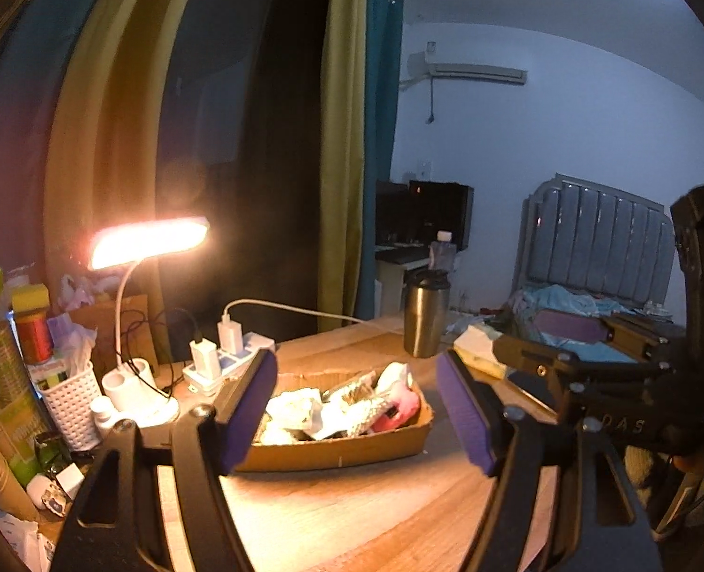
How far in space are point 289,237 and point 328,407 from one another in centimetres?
80.6

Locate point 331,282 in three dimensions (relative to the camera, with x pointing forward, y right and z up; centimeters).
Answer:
(111.4, -7.9, 1.3)

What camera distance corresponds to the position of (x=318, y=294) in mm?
1131

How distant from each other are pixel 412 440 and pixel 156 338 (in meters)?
0.520

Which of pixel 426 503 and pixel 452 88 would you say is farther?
pixel 452 88

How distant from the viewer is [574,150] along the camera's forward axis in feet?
4.972

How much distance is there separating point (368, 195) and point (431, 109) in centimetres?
140.8

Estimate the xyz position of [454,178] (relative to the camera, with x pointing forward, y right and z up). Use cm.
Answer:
(200.5, 79.0, 82.7)

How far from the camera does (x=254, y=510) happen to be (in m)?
0.233

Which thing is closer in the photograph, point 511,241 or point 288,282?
point 288,282

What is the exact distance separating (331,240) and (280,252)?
0.636 feet

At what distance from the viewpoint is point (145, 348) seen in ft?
1.324

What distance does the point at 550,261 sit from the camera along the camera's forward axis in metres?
1.793

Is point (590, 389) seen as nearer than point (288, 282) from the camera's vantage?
Yes

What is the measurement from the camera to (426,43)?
169.6 centimetres

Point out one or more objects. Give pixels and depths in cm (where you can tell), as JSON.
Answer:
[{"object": "white basket", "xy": [71, 403]}, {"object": "shallow cardboard tray", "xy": [338, 452], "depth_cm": 28.6}]

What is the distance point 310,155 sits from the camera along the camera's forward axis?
1033 millimetres

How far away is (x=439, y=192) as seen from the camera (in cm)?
183.3
